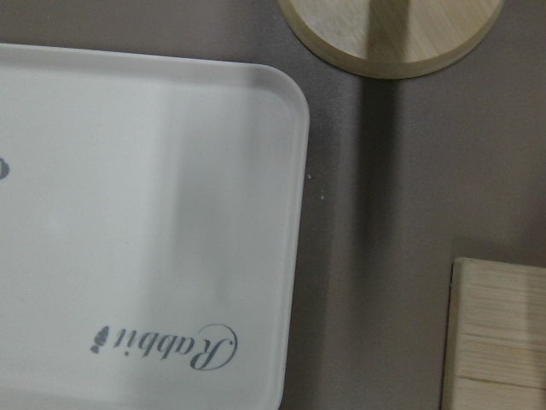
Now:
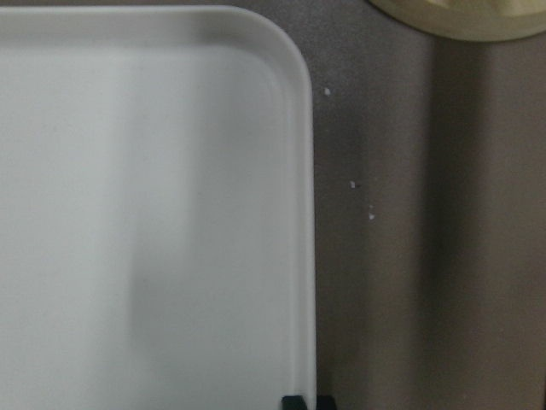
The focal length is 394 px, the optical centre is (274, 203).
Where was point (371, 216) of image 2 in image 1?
[321, 195]
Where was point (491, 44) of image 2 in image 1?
[401, 81]
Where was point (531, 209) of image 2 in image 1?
[429, 189]
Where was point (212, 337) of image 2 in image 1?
[217, 276]
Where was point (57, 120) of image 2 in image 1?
[119, 139]
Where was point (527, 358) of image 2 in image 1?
[429, 289]
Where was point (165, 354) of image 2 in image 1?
[187, 286]
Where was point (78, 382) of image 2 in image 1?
[132, 305]
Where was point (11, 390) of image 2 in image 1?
[89, 310]
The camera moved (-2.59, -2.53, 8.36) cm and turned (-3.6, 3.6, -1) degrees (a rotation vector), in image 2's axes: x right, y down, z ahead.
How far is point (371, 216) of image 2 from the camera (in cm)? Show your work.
In image 1: (321, 195)
Lens distortion: small
With the camera's turn undone = (321, 195) rotated by (3.6, -3.6, 1) degrees = (296, 171)
Disparity in x = 296 - 371 = -75 px
Pixels from centre = 296 - 274 = 22 px
Depth = (focal length × move right - pixels from centre × move ahead) / disparity = (394 × (-2.59) - 22 × 8.36) / (-75) = (-1020.46 - 183.92) / (-75) = -1204.38 / (-75) = 16.1 cm
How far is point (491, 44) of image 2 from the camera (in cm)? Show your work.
In image 1: (401, 81)
Lens distortion: small
With the camera's turn undone = (401, 81) rotated by (3.6, -3.6, 1) degrees = (379, 58)
Disparity in x = 379 - 491 = -112 px
Pixels from centre = 379 - 274 = 105 px
Depth = (focal length × move right - pixels from centre × move ahead) / disparity = (394 × (-2.59) - 105 × 8.36) / (-112) = (-1020.46 - 877.8) / (-112) = -1898.26 / (-112) = 16.9 cm
